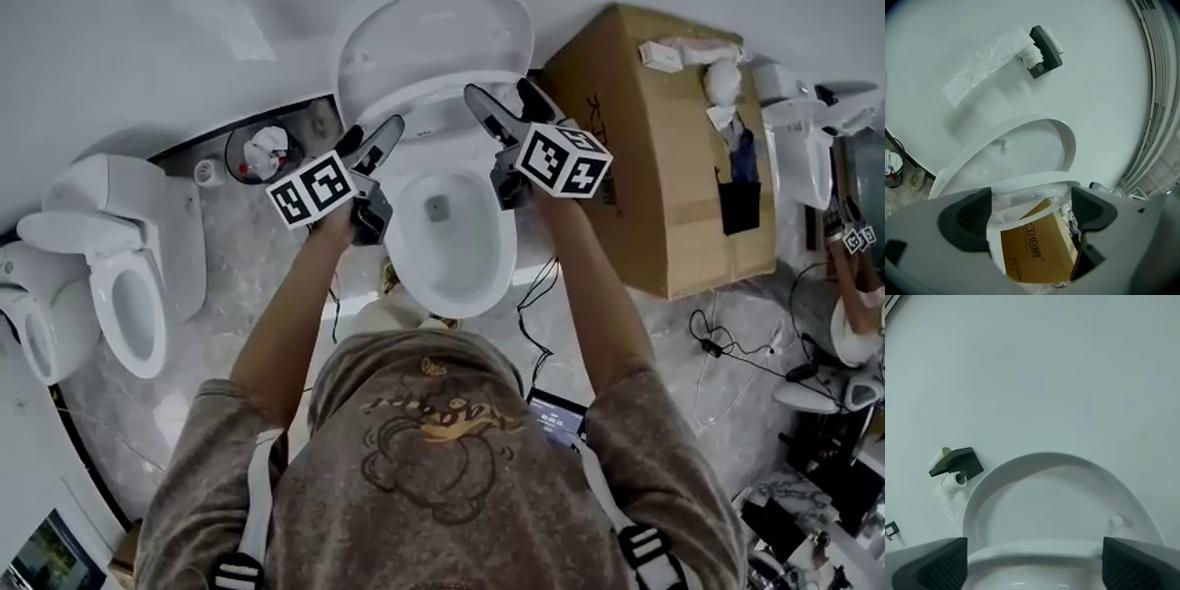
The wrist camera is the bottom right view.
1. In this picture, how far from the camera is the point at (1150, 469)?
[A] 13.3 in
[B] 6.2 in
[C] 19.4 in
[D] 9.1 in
A
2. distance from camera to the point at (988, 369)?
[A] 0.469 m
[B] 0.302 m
A
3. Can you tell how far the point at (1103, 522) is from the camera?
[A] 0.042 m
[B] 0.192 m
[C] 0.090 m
B
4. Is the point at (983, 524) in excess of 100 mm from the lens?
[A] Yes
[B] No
A
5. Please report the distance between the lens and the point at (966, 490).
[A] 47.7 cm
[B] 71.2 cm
A
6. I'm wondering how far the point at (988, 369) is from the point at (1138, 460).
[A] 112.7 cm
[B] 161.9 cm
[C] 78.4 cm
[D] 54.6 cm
D
